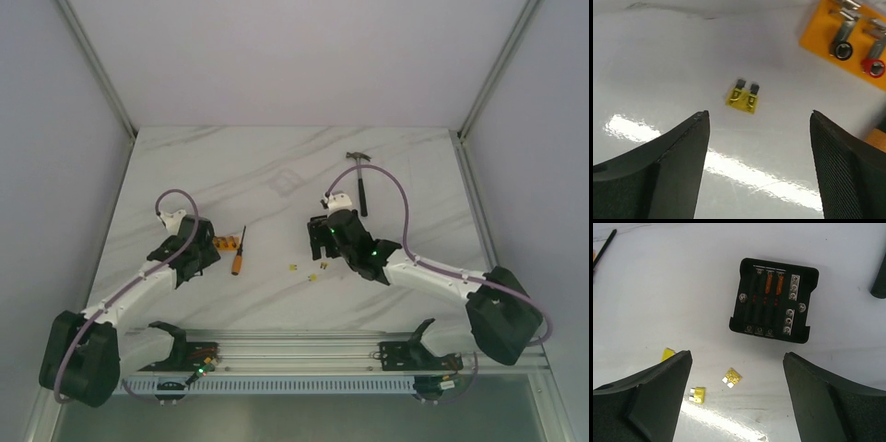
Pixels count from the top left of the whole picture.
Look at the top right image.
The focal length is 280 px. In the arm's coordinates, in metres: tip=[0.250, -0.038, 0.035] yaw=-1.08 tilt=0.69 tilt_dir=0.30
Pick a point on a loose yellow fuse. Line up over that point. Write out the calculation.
Loose yellow fuse: at (743, 96)
Spot straight below the gripper: (742, 100)
Error right in the picture ≈ 0.000 m
Error up in the picture ≈ 0.002 m
Picture right, in the arm's axes = (cos(yaw), sin(yaw)) = (cos(-1.08), sin(-1.08)) = (0.471, -0.882)
Picture up, in the arm's axes = (-sin(yaw), cos(yaw)) = (0.882, 0.471)
Move = error right · picture right + error up · picture up = 0.000 · (0.471, -0.882) + 0.002 · (0.882, 0.471) = (0.002, 0.001) m
Target = tip + move = (0.250, -0.038) + (0.002, 0.001) = (0.252, -0.037) m
Length of the move = √(0.002² + 0.001²) = 0.002 m
Lined up to begin with (within 0.02 m)? 0.002 < 0.02, so yes
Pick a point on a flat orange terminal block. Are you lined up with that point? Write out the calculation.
Flat orange terminal block: at (862, 41)
Spot straight below the gripper: (742, 100)
Error right in the picture ≈ 0.073 m
Error up in the picture ≈ 0.036 m
Picture right, in the arm's axes = (cos(yaw), sin(yaw)) = (cos(-1.08), sin(-1.08)) = (0.471, -0.882)
Picture up, in the arm's axes = (-sin(yaw), cos(yaw)) = (0.882, 0.471)
Move = error right · picture right + error up · picture up = 0.073 · (0.471, -0.882) + 0.036 · (0.882, 0.471) = (0.066, -0.047) m
Target = tip + move = (0.250, -0.038) + (0.066, -0.047) = (0.316, -0.085) m
Length of the move = √(0.066² + (-0.047)²) = 0.081 m
Lined up (within 0.02 m)? 0.081 ≥ 0.02, so no
